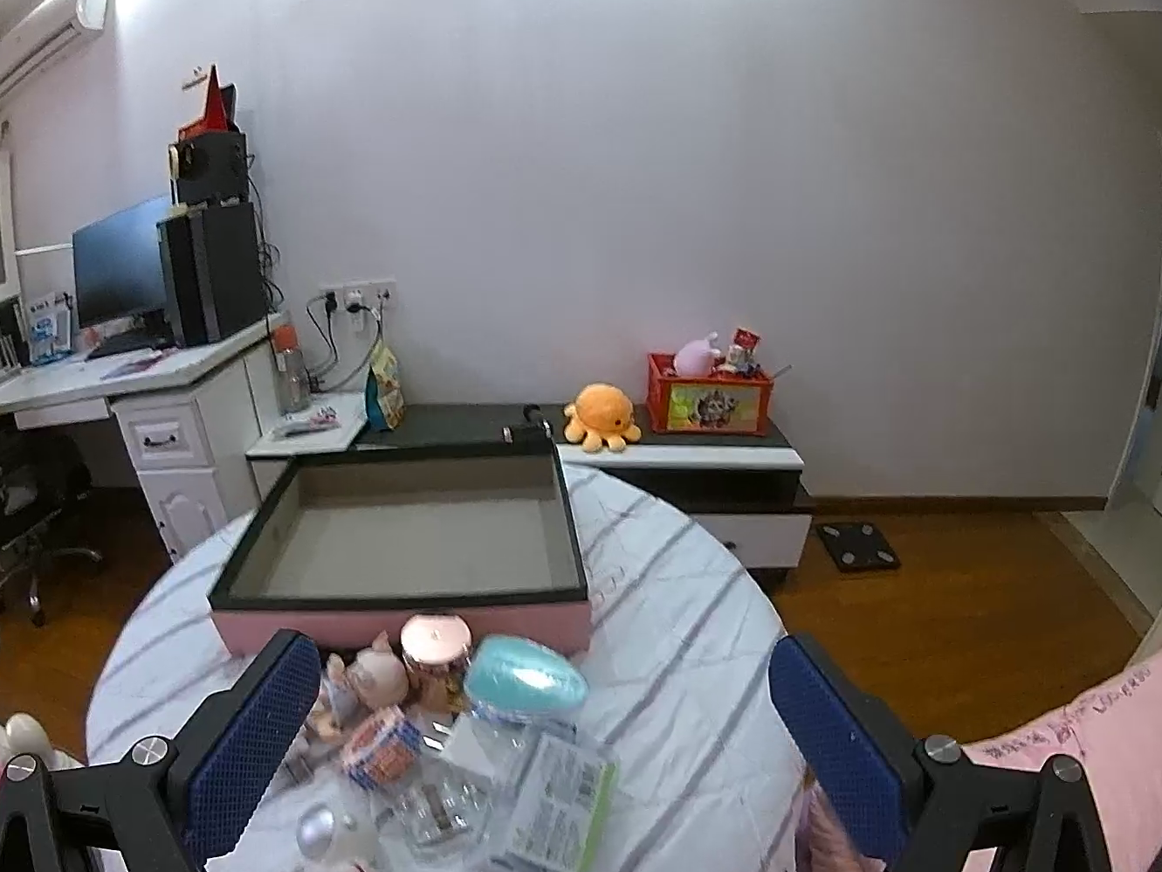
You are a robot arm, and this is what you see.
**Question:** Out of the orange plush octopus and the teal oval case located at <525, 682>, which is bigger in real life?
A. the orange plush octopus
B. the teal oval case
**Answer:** A

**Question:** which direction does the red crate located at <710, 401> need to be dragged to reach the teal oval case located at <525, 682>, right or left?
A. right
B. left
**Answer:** B

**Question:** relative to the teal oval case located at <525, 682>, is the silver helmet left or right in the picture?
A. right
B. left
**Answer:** B

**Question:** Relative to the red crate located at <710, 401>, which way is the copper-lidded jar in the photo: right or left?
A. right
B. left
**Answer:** B

